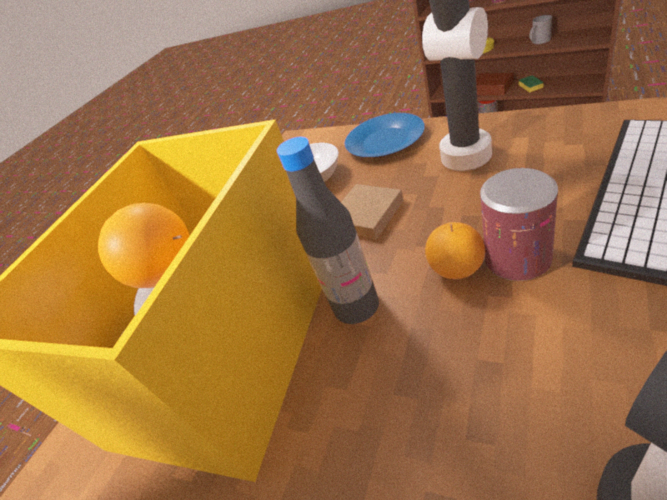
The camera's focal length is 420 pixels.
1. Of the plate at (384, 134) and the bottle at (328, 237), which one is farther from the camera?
The farther one is the plate.
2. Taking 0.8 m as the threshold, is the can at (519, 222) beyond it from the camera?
no
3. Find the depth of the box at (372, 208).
The box at (372, 208) sits about 0.628 m away.
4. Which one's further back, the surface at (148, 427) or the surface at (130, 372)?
It's the surface at (148, 427).
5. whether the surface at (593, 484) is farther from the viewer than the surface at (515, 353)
no
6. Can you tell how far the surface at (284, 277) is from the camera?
Roughly 0.475 m from the viewpoint.
